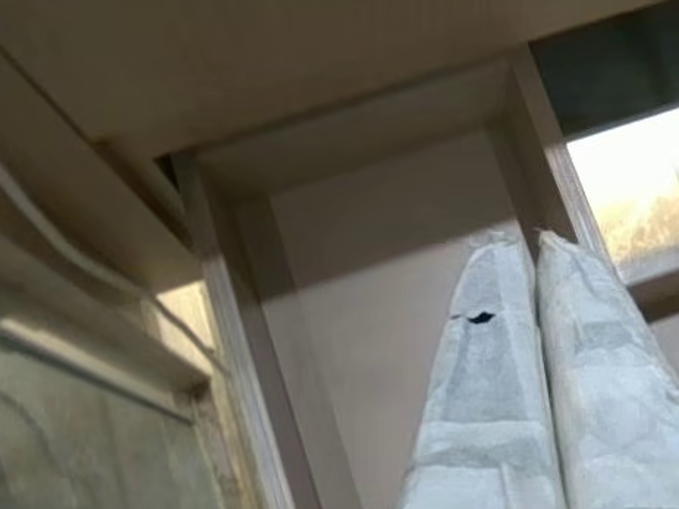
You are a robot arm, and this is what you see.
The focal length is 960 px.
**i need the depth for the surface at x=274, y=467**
65.3 centimetres

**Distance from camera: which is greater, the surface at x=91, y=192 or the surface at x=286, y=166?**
The surface at x=286, y=166

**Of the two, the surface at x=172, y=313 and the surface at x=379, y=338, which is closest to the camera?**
The surface at x=379, y=338

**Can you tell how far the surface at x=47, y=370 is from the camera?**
69.8 centimetres

